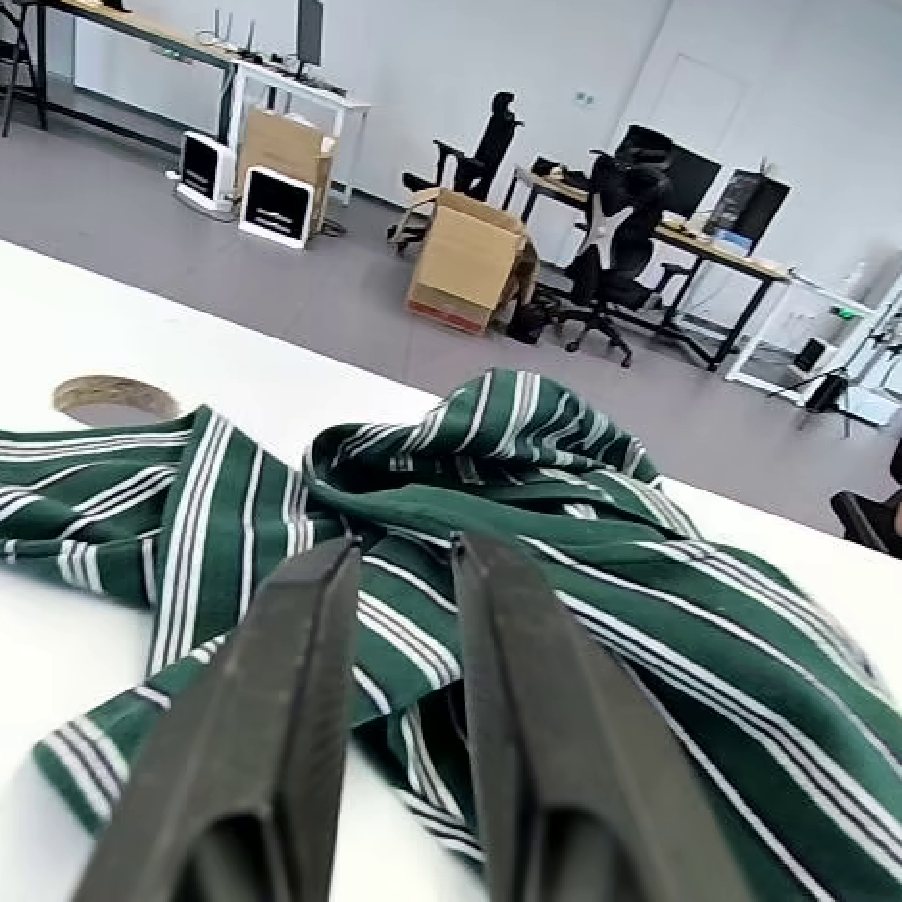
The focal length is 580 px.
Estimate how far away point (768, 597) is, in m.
0.187
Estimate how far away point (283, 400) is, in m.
0.345
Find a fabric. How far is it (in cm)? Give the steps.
Position in the image: (166, 518)
Opposite edges: (424, 824), (470, 382)
Size in pixels = √((470 - 424)² + (824 - 382)²) = 444 px
Physical size ≈ 16.7 cm
Distance = focal length × physical size / size in pixels = 580 × 16.7 / 444 = 21.8 cm
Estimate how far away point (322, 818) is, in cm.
6.2
